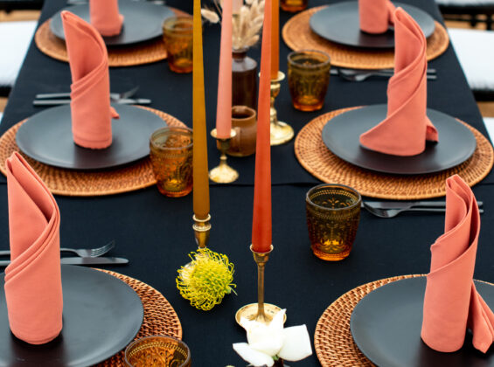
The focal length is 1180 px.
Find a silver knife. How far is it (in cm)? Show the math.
Pixel: (409, 204)
Edges: (362, 204), (483, 204)
Apparent size = 483 − 362 = 121 px
True size ≈ 19.6 cm
Distance = focal length × true size ÷ apparent size = 1180 × 19.6 ÷ 121 = 191.1 cm
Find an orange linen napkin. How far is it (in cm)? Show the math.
Pixel: (32, 256)
Edges: (17, 153), (38, 343)
Apparent size = √((38 − 17)² + (343 − 153)²) = 191 px
True size ≈ 25.5 cm
Distance = focal length × true size ÷ apparent size = 1180 × 25.5 ÷ 191 = 157.5 cm
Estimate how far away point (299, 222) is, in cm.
188.5
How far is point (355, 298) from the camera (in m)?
1.684
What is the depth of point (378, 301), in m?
1.655
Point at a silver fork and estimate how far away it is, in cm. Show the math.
Pixel: (398, 211)
Edges: (364, 207), (483, 210)
Apparent size = √((483 − 364)² + (210 − 207)²) = 119 px
True size ≈ 19.2 cm
Distance = focal length × true size ÷ apparent size = 1180 × 19.2 ÷ 119 = 190.4 cm
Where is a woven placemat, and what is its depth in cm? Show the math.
Pixel: (351, 54)
Edges: (282, 35), (440, 54)
Apparent size = √((440 − 282)² + (54 − 35)²) = 159 px
True size ≈ 33.4 cm
Distance = focal length × true size ÷ apparent size = 1180 × 33.4 ÷ 159 = 247.9 cm
